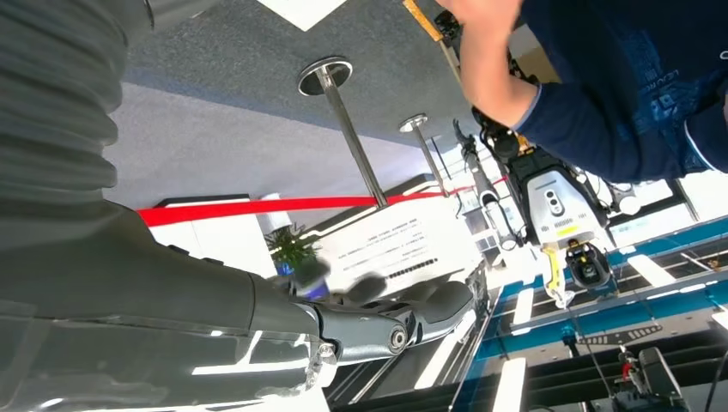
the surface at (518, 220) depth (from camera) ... 1.80 metres
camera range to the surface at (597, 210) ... 1.65 metres
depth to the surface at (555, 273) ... 1.73 metres
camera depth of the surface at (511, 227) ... 1.80 metres
